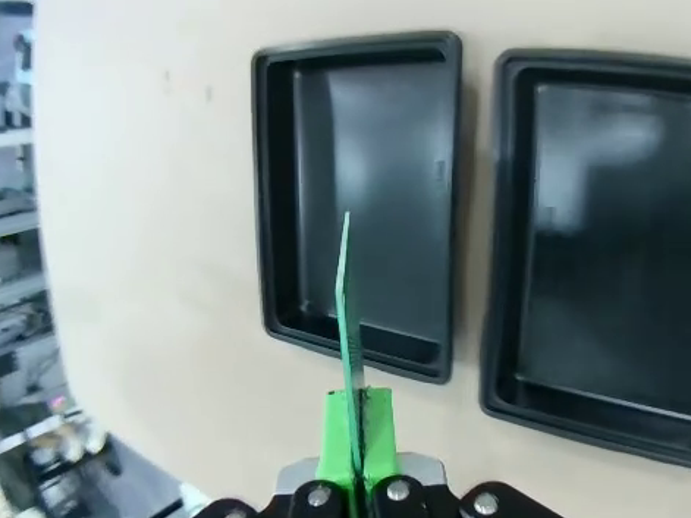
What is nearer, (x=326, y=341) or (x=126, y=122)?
(x=326, y=341)

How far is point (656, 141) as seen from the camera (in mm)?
221

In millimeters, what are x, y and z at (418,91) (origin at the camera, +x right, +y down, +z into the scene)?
(40, -95, 288)

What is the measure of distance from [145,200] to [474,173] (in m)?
0.311

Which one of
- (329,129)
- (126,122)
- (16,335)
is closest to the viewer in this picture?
(329,129)

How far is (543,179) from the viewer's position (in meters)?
0.259

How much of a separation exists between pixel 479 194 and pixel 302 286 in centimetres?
14.2

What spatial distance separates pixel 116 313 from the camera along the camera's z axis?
53.8 centimetres

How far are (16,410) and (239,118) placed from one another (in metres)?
2.574

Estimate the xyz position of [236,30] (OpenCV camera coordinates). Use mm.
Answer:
(-81, -167, 359)

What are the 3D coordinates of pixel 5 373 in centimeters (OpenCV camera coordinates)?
(-142.4, 44.8, 186.3)

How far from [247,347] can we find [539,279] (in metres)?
0.244

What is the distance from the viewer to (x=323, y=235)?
1.144 ft

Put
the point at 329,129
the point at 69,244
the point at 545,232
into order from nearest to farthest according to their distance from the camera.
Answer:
the point at 545,232, the point at 329,129, the point at 69,244

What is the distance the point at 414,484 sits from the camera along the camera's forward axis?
105mm

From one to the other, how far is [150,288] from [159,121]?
0.158 meters

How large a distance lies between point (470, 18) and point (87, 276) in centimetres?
49.4

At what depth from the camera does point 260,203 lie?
33.6cm

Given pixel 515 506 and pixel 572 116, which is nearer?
pixel 515 506

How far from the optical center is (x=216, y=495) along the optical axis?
20.01 inches

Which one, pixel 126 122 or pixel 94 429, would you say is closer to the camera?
pixel 126 122

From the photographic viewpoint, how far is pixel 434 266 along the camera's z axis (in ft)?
1.003

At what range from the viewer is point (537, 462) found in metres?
0.292
